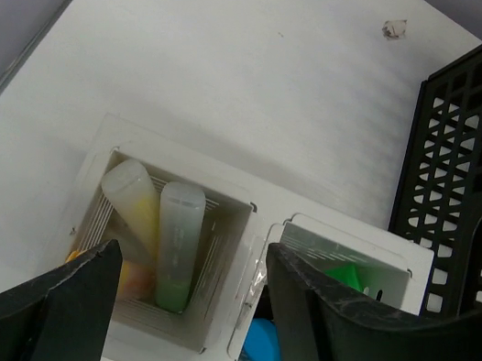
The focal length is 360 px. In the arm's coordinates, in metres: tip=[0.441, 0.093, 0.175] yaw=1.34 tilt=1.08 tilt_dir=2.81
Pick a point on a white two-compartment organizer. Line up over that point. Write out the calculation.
White two-compartment organizer: at (191, 348)
Spot straight below the gripper: (178, 256)
Error right in the picture ≈ 0.004 m
Error up in the picture ≈ -0.044 m
Picture right, in the arm's axes = (cos(yaw), sin(yaw)) = (cos(1.34), sin(1.34)) = (0.229, 0.973)
Picture up, in the arm's axes = (-sin(yaw), cos(yaw)) = (-0.973, 0.229)
Move = error right × picture right + error up × picture up = 0.004 × (0.229, 0.973) + (-0.044) × (-0.973, 0.229) = (0.044, -0.006) m
Target = tip + move = (0.441, 0.093) + (0.044, -0.006) = (0.485, 0.087) m
Distance to move = √(0.044² + (-0.006)²) = 0.044 m
Lined up to begin with (within 0.02 m)? 0.044 ≥ 0.02, so no
